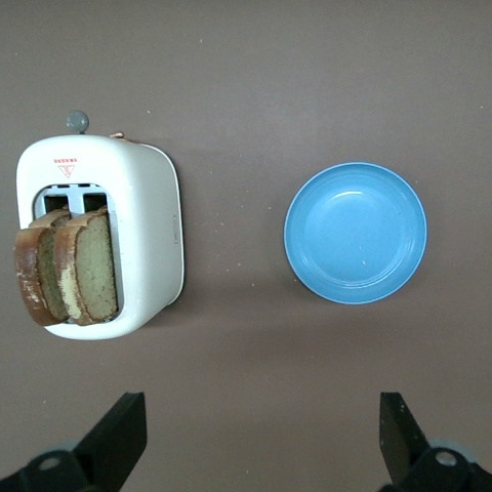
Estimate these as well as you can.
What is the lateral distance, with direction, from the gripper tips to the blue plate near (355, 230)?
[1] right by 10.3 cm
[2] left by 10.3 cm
1
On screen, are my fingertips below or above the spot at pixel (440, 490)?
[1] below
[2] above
2
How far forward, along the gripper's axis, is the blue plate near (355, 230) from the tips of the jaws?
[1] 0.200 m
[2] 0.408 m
2
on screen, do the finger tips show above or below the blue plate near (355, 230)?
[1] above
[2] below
2
